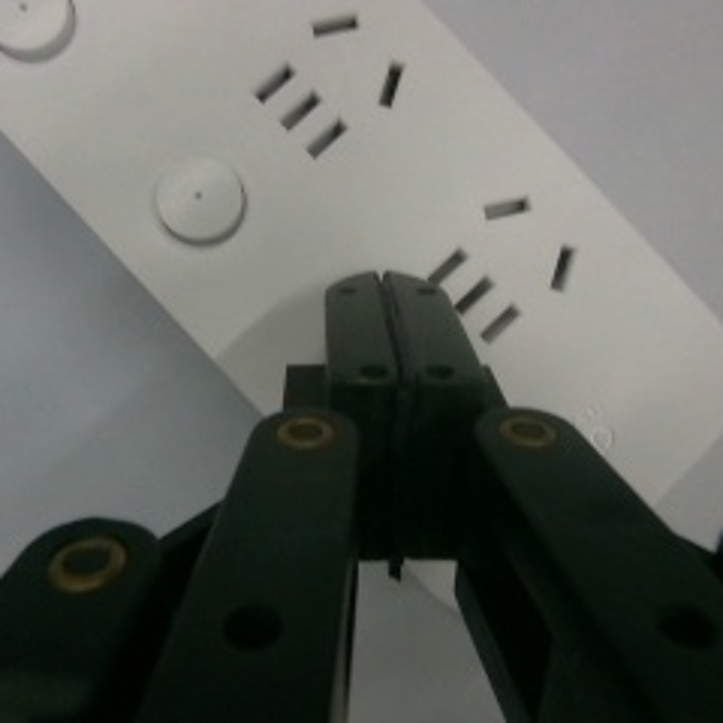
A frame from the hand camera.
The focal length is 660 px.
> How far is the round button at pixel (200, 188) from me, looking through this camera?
107 millimetres
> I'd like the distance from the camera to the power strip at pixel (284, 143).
109 millimetres
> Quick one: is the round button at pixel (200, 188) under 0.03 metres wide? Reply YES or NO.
YES
